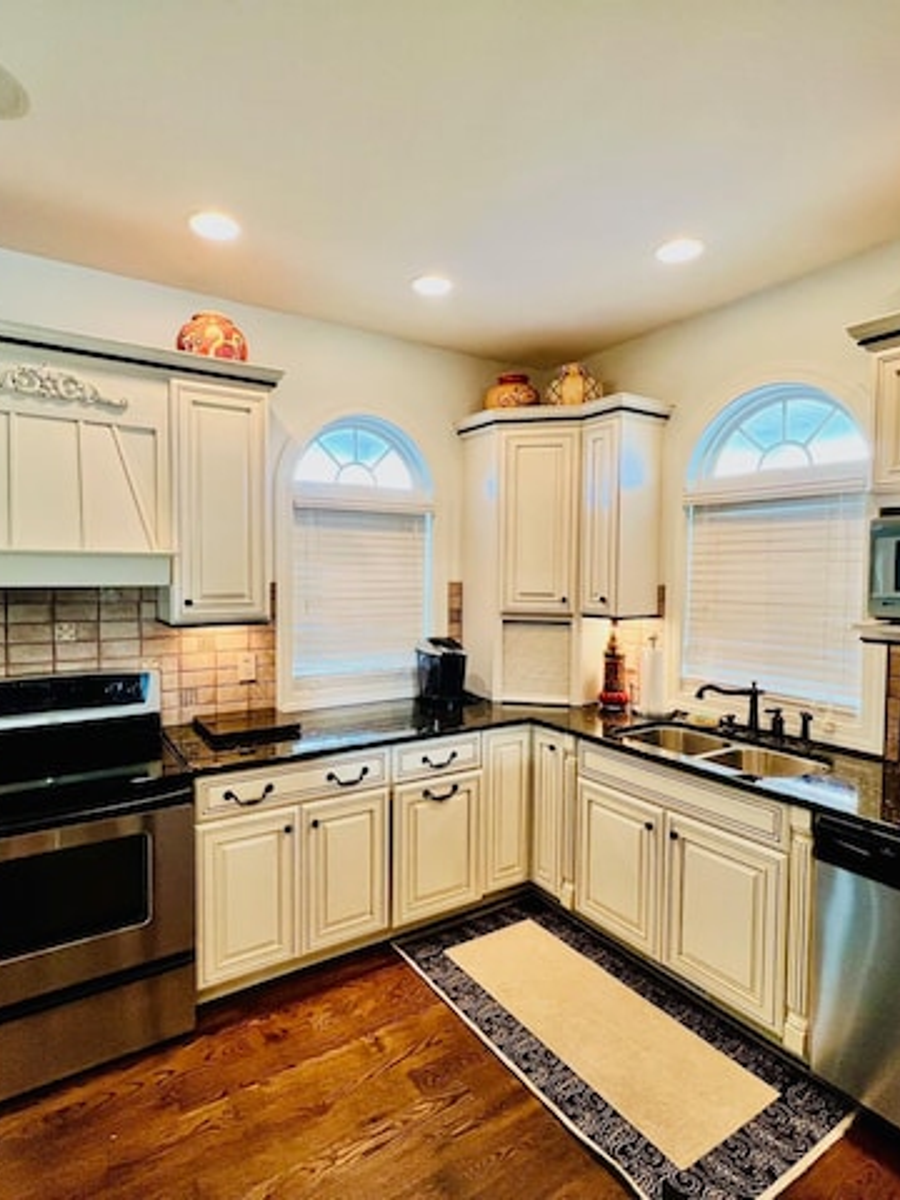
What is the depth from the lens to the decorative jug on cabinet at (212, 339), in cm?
275.2
